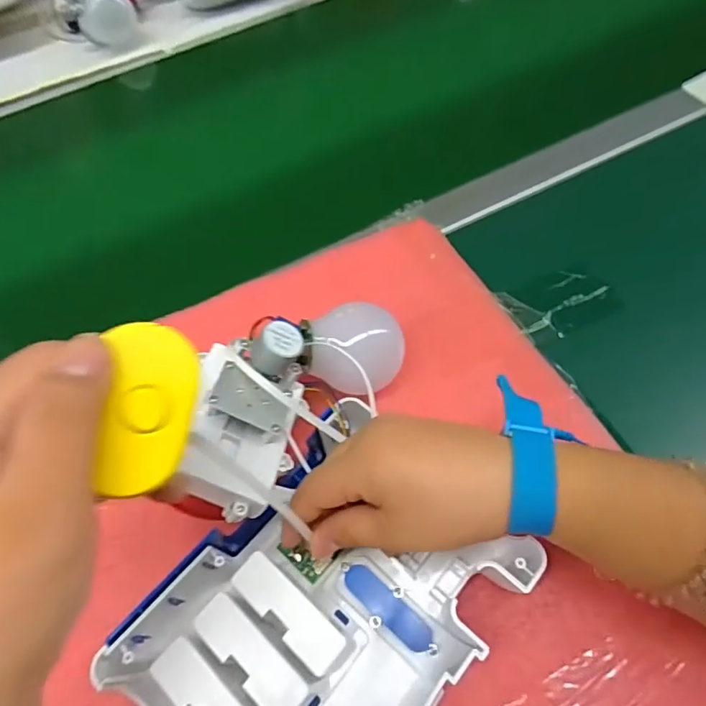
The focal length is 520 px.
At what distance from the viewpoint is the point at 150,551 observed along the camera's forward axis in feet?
1.071

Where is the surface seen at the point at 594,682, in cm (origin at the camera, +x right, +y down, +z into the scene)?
(12.1, 16.6, 26.0)

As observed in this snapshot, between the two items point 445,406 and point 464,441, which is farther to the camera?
point 445,406

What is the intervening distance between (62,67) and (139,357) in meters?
0.726

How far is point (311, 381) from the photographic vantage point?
0.335 m

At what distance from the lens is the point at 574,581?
0.280m

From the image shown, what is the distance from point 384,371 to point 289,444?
8.3 cm

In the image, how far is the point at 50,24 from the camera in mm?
714

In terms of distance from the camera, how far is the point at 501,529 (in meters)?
0.228

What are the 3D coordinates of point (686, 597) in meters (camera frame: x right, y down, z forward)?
(0.144, 0.106, 0.223)

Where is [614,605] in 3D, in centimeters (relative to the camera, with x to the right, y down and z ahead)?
(13.7, 13.3, 27.2)

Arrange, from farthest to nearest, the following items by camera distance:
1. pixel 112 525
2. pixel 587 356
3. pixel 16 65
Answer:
pixel 16 65, pixel 587 356, pixel 112 525

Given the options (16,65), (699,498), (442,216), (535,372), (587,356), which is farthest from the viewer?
(16,65)

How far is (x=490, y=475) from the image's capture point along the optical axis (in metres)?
0.225

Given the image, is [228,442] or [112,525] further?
[112,525]

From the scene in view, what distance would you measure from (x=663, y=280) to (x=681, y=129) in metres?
0.141

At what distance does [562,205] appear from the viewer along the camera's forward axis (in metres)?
0.509

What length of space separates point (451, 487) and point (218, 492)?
11.6cm

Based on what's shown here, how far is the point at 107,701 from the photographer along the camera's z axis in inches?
10.73

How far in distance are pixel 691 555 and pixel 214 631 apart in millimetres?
211

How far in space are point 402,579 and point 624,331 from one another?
0.407m

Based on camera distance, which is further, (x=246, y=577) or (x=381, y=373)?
(x=381, y=373)

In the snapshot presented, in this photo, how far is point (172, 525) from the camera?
336 millimetres
